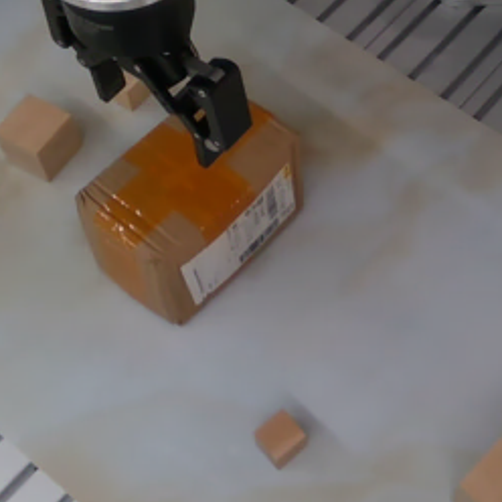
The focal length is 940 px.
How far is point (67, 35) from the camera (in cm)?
61.3
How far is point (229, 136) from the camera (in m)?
0.580
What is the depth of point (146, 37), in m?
0.521
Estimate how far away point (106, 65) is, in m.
0.635
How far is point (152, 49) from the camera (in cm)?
53.1
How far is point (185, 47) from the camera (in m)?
0.550
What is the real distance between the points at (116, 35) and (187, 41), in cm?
4.7
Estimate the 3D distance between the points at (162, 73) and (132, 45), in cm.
4.0
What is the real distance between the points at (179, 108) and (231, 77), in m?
0.046
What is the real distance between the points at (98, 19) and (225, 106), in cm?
9.1
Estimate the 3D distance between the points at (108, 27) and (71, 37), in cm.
12.1
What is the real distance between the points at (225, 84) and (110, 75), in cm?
13.4
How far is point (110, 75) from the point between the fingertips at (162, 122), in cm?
4.8
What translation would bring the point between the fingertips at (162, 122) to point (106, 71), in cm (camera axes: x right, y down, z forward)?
-3.7, -3.4, -1.0
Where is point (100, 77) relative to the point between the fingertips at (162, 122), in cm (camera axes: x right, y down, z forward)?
-4.0, -2.9, -1.2
